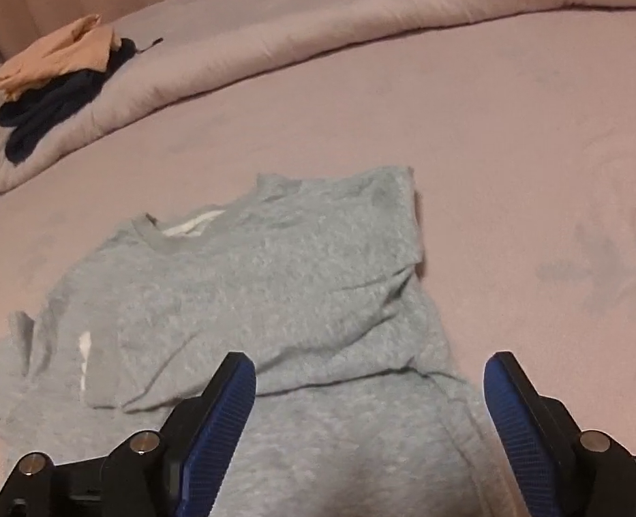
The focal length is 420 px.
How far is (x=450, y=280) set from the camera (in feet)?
0.924

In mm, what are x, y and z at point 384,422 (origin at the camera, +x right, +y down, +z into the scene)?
(36, 94, 229)

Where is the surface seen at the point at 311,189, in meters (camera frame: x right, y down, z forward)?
(-0.006, -0.061, 0.379)

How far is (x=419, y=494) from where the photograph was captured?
0.196 m

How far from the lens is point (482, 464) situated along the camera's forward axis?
0.194 m

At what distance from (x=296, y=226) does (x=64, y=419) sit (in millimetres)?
271

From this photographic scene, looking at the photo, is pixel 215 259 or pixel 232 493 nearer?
pixel 232 493

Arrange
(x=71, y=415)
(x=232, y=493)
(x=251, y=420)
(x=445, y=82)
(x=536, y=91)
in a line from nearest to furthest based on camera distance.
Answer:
(x=232, y=493) < (x=251, y=420) < (x=71, y=415) < (x=536, y=91) < (x=445, y=82)

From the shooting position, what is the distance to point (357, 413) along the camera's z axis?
239mm

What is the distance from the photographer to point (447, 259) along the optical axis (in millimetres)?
293

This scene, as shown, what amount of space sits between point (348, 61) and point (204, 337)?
443 millimetres

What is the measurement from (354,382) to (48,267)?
0.452 metres

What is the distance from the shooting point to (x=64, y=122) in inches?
27.16

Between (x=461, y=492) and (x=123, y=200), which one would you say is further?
(x=123, y=200)

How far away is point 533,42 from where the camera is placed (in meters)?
0.471

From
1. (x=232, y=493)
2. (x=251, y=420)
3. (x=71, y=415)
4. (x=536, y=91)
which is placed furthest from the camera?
(x=536, y=91)

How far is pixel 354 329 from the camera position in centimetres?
27.5

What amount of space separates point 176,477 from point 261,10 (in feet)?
2.730

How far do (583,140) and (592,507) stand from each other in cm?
37.0

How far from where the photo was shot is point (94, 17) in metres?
0.711

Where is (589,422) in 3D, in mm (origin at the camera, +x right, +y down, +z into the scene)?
(146, 92, 187)

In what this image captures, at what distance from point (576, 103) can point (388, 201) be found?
0.810 ft

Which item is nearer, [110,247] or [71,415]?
[71,415]
